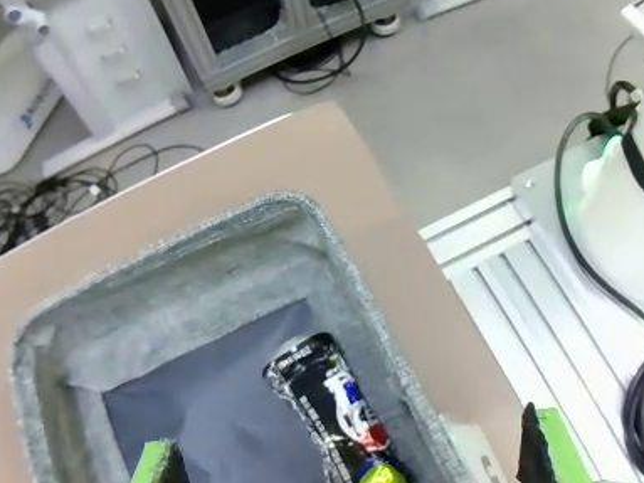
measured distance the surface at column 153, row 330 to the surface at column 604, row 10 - 179 centimeters.
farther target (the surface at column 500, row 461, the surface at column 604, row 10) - The surface at column 604, row 10.
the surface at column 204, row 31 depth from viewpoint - 146 centimeters.
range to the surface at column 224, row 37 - 161 centimeters.
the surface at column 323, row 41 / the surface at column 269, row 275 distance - 135 centimeters.
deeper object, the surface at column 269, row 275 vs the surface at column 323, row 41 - The surface at column 323, row 41.
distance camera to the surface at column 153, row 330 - 41 centimeters.
